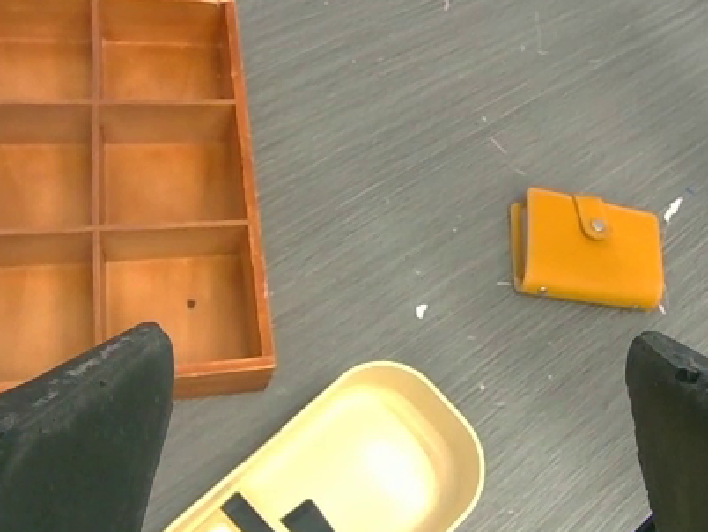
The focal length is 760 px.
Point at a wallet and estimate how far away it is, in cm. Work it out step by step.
Pixel: (589, 261)
Endpoints: (510, 238), (660, 259)
Apparent size = √((660 − 510)² + (259 − 238)²) = 151 px
Physical size ≈ 11.1 cm
Distance from the camera = focal length × physical size ÷ apparent size = 760 × 11.1 ÷ 151 = 55.9 cm
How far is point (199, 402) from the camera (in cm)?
43.8
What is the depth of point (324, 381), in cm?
46.5
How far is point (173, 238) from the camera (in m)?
0.446
